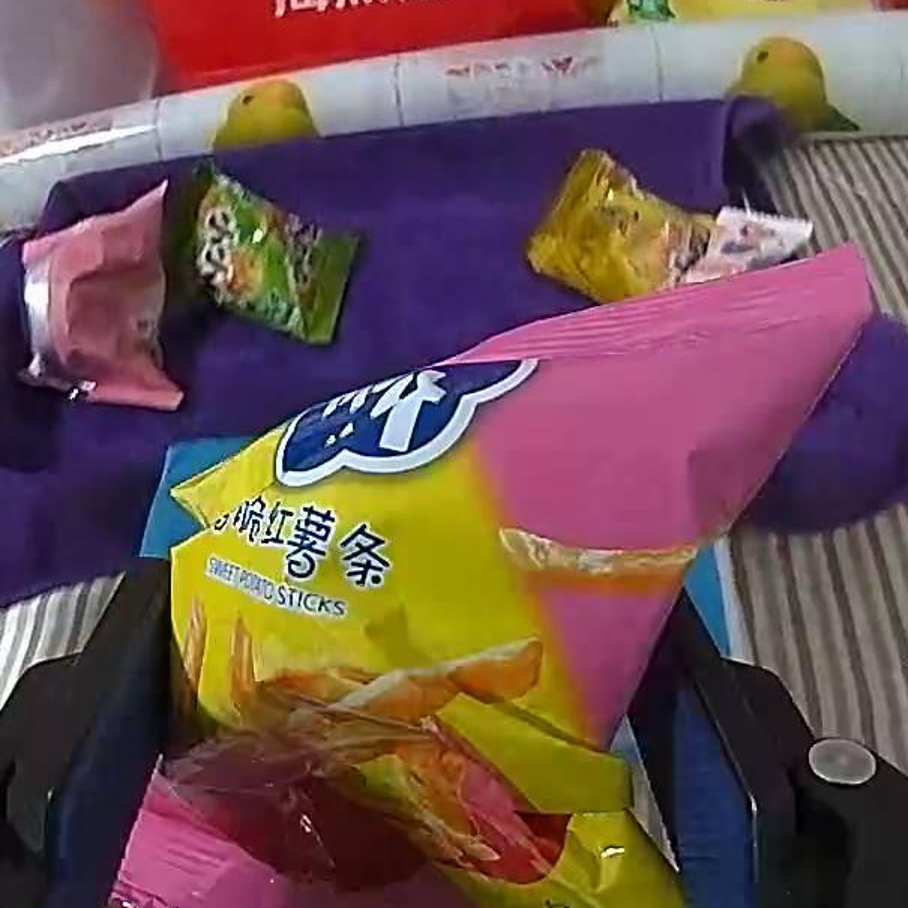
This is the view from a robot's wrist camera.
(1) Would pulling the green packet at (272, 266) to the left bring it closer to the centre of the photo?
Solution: no
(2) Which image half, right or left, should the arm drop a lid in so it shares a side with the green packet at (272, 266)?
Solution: left
